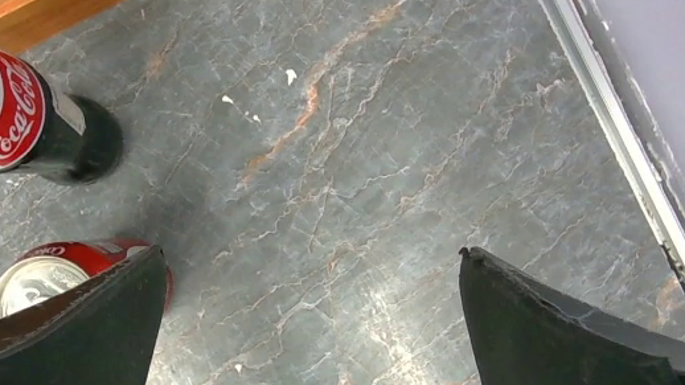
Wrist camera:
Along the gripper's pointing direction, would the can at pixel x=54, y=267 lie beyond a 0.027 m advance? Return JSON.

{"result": true}

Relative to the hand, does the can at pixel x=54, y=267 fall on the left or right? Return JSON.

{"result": "left"}

